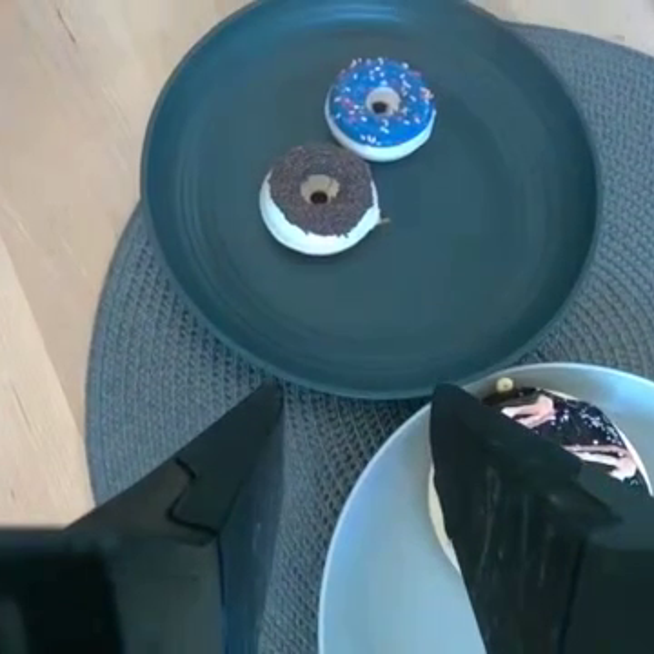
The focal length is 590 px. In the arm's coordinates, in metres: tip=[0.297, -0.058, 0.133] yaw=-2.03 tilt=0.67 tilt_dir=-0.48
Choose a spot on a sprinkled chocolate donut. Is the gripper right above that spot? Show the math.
Sprinkled chocolate donut: pixel (318, 193)
Where the gripper would land: (322, 478)
Offset right in the image ≈ -0.002 m
Offset up in the image ≈ 0.117 m
Image right, in the arm's axes = (cos(yaw), sin(yaw)) = (cos(-2.03), sin(-2.03)) = (-0.443, -0.896)
Image up, in the arm's axes = (-sin(yaw), cos(yaw)) = (0.896, -0.443)
Move = offset right × image right + offset up × image up = -0.002 × (-0.443, -0.896) + 0.117 × (0.896, -0.443) = (0.106, -0.050) m
Target = tip + move = (0.297, -0.058) + (0.106, -0.050) = (0.403, -0.108) m
Distance to move = √(0.106² + (-0.050)²) = 0.117 m
Lined up (within 0.02 m)? 0.117 ≥ 0.02, so no
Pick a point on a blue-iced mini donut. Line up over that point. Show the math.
Blue-iced mini donut: pixel (380, 102)
Where the gripper would land: (322, 478)
Offset right in the image ≈ 0.026 m
Offset up in the image ≈ 0.166 m
Image right, in the arm's axes = (cos(yaw), sin(yaw)) = (cos(-2.03), sin(-2.03)) = (-0.443, -0.896)
Image up, in the arm's axes = (-sin(yaw), cos(yaw)) = (0.896, -0.443)
Move = offset right × image right + offset up × image up = 0.026 × (-0.443, -0.896) + 0.166 × (0.896, -0.443) = (0.137, -0.097) m
Target = tip + move = (0.297, -0.058) + (0.137, -0.097) = (0.434, -0.155) m
Distance to move = √(0.137² + (-0.097)²) = 0.168 m
Lined up already (within 0.02 m)? 0.168 ≥ 0.02, so no
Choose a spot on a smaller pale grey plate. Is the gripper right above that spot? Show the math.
Smaller pale grey plate: pixel (396, 607)
Where the gripper would land: (322, 478)
Offset right in the image ≈ 0.028 m
Offset up in the image ≈ -0.048 m
Image right, in the arm's axes = (cos(yaw), sin(yaw)) = (cos(-2.03), sin(-2.03)) = (-0.443, -0.896)
Image up, in the arm's axes = (-sin(yaw), cos(yaw)) = (0.896, -0.443)
Move = offset right × image right + offset up × image up = 0.028 × (-0.443, -0.896) + (-0.048) × (0.896, -0.443) = (-0.055, -0.004) m
Target = tip + move = (0.297, -0.058) + (-0.055, -0.004) = (0.242, -0.062) m
Distance to move = √((-0.055)² + (-0.004)²) = 0.055 m
Lined up (within 0.02 m)? 0.055 ≥ 0.02, so no
